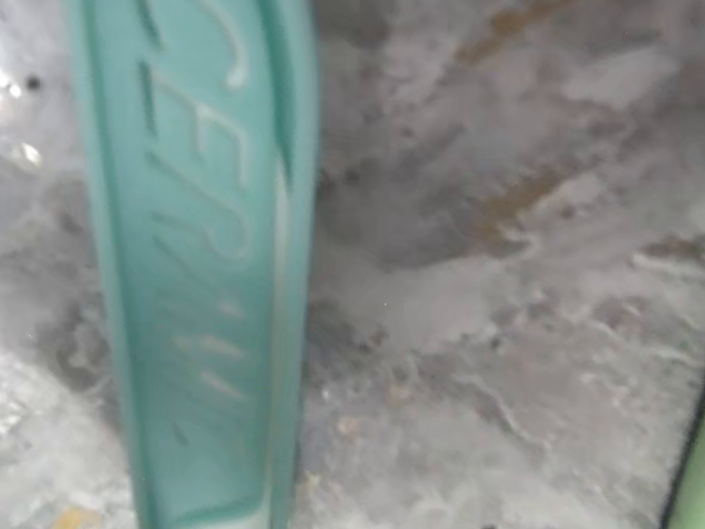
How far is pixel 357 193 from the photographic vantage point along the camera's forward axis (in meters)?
0.08

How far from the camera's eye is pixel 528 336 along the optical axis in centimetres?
9.3

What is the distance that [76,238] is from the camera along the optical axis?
0.238 ft

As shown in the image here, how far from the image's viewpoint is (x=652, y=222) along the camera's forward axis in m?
0.09

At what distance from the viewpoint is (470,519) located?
0.11 metres

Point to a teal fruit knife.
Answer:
[191, 177]

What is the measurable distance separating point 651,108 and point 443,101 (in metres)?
0.03

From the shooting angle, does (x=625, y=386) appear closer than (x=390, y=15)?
No

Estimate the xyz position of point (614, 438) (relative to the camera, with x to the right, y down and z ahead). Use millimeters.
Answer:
(40, 26, 108)

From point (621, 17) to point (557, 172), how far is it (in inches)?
0.66

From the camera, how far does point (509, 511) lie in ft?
0.37

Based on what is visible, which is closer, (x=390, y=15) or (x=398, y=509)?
(x=390, y=15)

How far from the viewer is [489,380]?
0.317ft

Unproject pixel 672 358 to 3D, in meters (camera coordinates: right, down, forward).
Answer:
(0.045, 0.013, 0.101)

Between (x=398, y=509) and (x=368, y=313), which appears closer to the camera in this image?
(x=368, y=313)

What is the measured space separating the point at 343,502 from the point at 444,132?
0.201ft

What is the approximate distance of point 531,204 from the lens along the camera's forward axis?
83 mm

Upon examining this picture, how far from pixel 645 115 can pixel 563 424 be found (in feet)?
0.15
